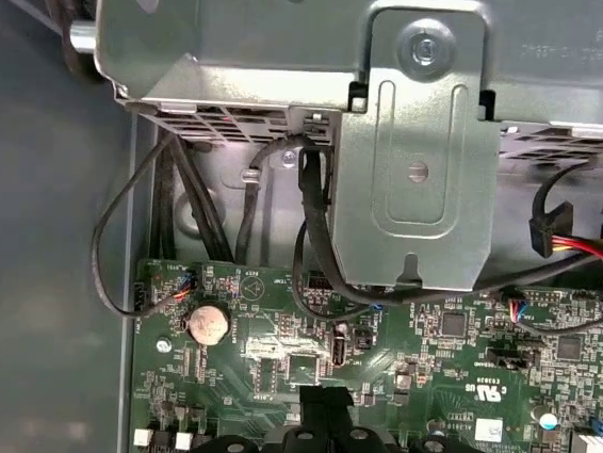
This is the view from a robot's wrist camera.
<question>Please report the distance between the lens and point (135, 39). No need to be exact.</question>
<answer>85 millimetres.</answer>
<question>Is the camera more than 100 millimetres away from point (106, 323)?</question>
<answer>Yes.</answer>
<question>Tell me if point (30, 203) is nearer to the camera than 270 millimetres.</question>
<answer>Yes.</answer>
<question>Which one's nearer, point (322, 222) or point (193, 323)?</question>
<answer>Point (322, 222).</answer>
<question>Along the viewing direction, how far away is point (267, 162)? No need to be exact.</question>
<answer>226 millimetres.</answer>
